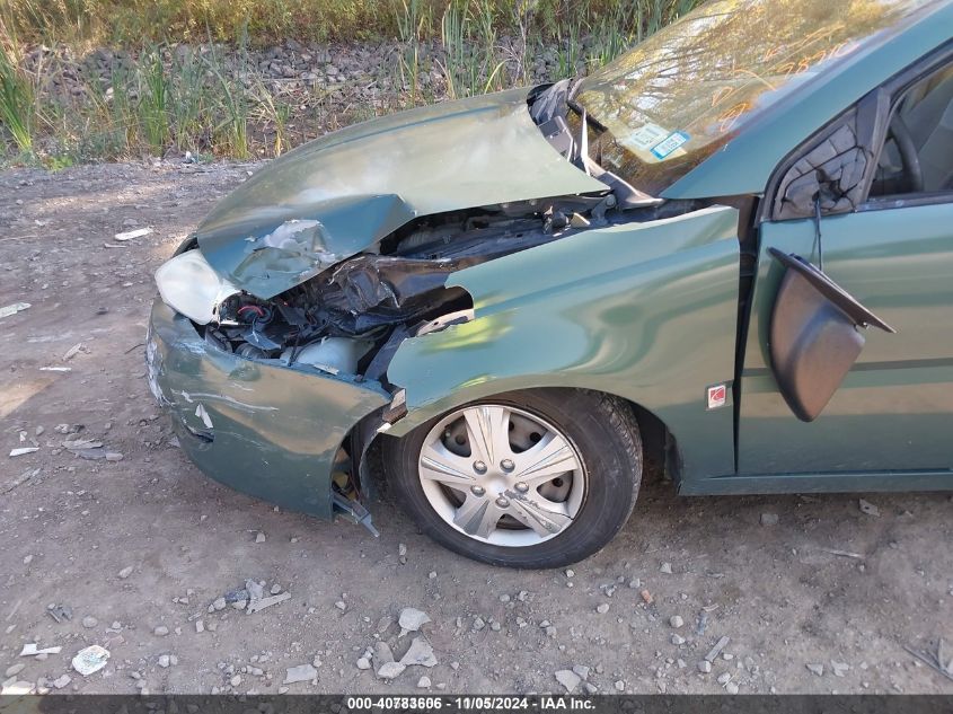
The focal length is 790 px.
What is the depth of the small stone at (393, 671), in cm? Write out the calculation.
Endpoints: (378, 677), (404, 664)
Physical size ≈ 8.9 cm
Size in pixels = √((404 - 378)² + (677 - 664)²) = 29 px
Distance = focal length · physical size / size in pixels = 790 · 8.9 / 29 = 242.4 cm
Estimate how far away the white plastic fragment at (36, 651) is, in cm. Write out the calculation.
Endpoints: (21, 650), (61, 648)
Physical size ≈ 12.8 cm
Size in pixels = √((61 - 21)² + (650 - 648)²) = 40 px
Distance = focal length · physical size / size in pixels = 790 · 12.8 / 40 = 252.8 cm
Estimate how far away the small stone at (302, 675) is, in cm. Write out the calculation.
Endpoints: (283, 680), (317, 676)
Physical size ≈ 10.2 cm
Size in pixels = √((317 - 283)² + (680 - 676)²) = 34 px
Distance = focal length · physical size / size in pixels = 790 · 10.2 / 34 = 237.0 cm
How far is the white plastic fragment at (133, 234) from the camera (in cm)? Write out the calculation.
Endpoints: (114, 239), (152, 230)
Physical size ≈ 28.3 cm
Size in pixels = √((152 - 114)² + (239 - 230)²) = 39 px
Distance = focal length · physical size / size in pixels = 790 · 28.3 / 39 = 573.3 cm
